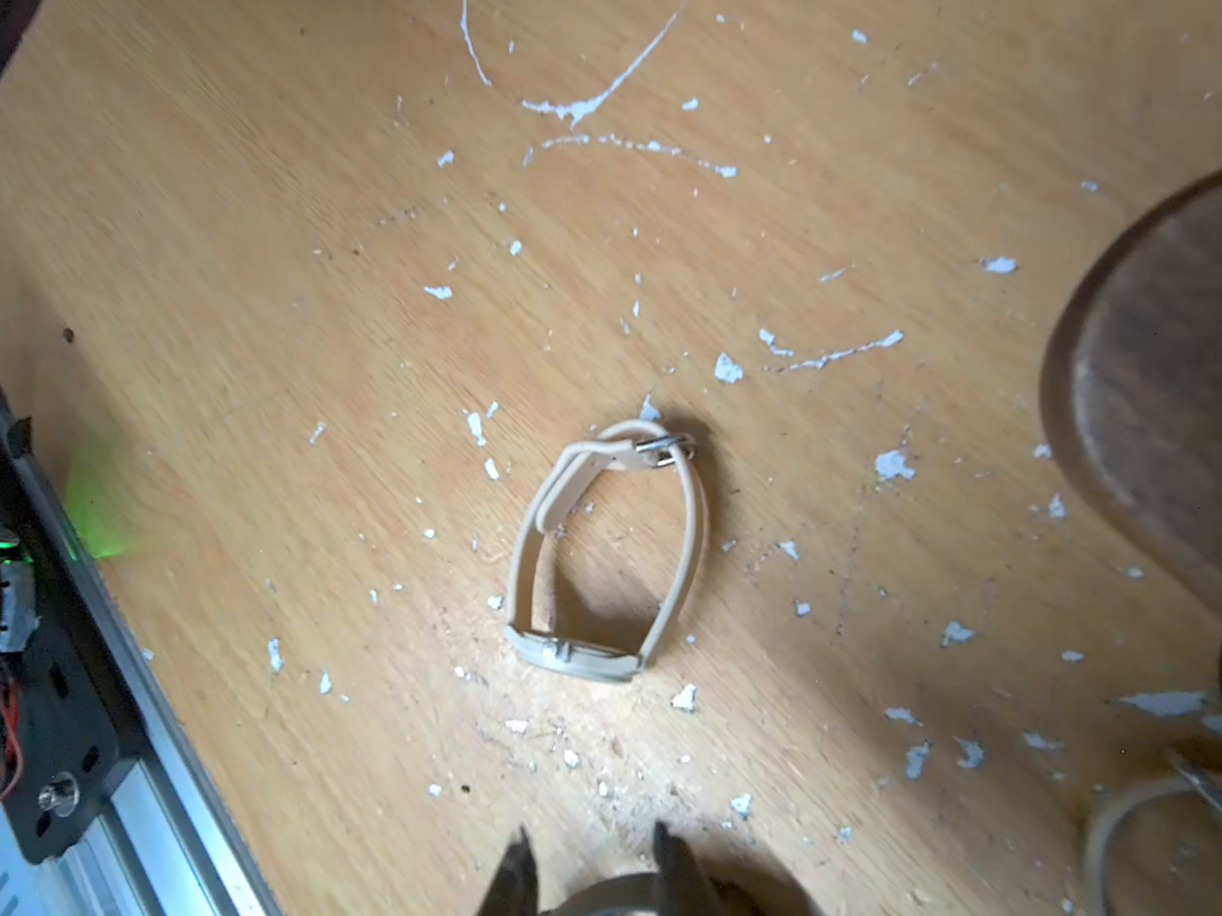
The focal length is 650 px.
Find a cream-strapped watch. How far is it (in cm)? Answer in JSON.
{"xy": [628, 446], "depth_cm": 18.2}
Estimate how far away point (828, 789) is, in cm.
16.1
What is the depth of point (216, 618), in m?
0.247
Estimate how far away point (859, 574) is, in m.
0.164
